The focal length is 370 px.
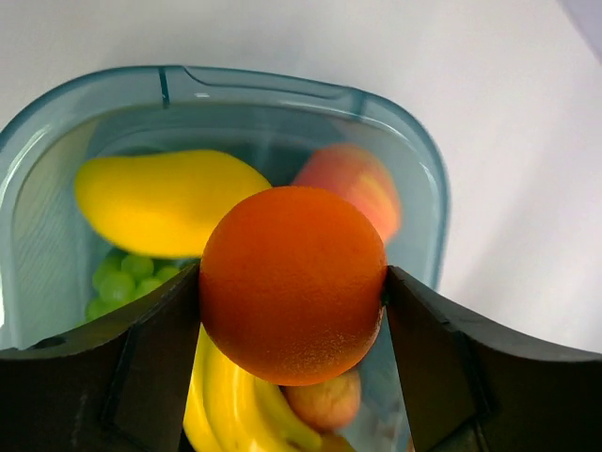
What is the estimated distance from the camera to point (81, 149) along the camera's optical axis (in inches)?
8.36

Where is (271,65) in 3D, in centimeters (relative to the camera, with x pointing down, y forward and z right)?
(-11.5, 25.5, -2.2)

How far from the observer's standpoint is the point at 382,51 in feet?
0.928

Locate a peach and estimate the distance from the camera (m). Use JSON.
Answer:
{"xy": [363, 184], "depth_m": 0.223}

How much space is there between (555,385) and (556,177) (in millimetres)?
429

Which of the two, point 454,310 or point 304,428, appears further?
point 304,428

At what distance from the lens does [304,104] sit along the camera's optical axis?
186 millimetres

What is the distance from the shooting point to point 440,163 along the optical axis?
23.0 cm

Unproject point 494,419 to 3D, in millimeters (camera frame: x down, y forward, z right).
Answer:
(35, 68, 36)

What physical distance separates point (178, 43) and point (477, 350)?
9.46 inches

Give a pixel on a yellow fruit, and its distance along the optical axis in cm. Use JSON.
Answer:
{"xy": [159, 202], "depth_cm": 20.2}

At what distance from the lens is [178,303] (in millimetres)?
112

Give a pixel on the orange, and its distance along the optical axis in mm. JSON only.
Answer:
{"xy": [291, 273], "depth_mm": 119}

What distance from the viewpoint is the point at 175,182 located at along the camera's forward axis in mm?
205

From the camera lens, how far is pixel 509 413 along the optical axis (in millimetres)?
63

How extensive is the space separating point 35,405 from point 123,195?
0.161 meters

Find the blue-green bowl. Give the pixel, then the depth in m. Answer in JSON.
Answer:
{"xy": [281, 86], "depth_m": 0.182}

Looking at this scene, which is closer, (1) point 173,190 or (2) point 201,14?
(1) point 173,190

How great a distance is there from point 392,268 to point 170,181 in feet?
0.435

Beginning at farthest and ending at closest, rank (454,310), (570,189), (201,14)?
(570,189) > (201,14) > (454,310)

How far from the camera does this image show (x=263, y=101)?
17.8cm
